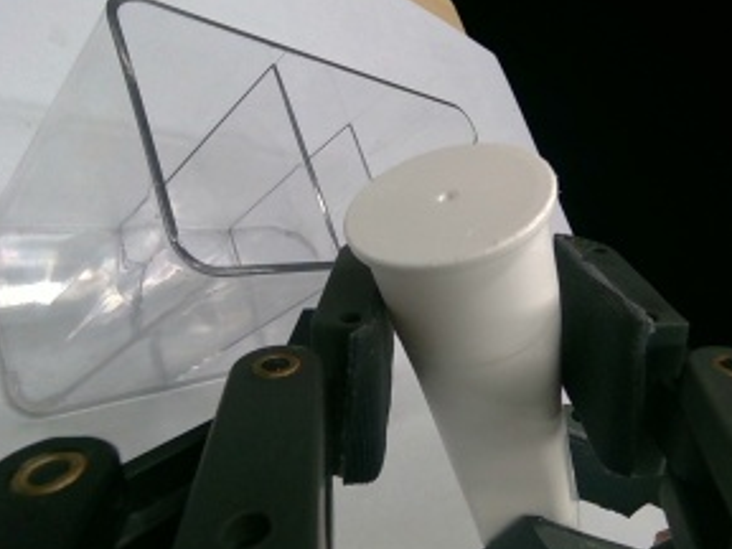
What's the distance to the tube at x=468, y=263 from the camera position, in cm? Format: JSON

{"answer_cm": 7.2}

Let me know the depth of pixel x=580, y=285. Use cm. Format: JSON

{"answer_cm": 8.3}

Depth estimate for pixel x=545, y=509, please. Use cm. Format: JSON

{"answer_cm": 10.5}

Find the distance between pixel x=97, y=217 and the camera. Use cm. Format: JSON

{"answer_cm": 12.7}

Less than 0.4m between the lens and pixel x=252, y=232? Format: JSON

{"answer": true}

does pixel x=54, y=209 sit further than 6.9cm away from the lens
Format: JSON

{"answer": true}

